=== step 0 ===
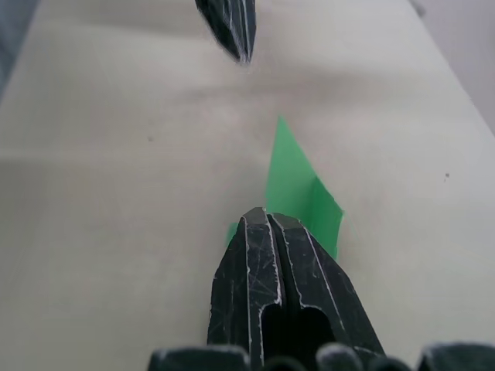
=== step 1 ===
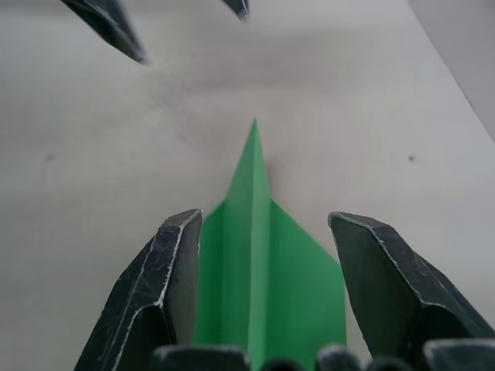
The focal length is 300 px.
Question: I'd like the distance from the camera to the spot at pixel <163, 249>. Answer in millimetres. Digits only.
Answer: 69

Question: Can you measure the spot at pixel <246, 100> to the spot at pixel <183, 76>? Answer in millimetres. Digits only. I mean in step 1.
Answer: 44

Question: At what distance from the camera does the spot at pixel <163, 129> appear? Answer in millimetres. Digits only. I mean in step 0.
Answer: 217

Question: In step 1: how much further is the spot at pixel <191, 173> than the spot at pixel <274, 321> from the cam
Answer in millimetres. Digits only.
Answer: 46

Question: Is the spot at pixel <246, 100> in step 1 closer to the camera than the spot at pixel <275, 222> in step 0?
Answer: No.

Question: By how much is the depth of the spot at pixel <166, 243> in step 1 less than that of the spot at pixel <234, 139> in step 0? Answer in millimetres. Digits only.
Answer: 147

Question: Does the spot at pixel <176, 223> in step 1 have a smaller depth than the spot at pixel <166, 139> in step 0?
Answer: Yes.

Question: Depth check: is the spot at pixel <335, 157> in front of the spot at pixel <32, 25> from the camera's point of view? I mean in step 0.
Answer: Yes.

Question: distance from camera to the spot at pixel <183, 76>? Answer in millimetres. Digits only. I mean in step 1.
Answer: 197

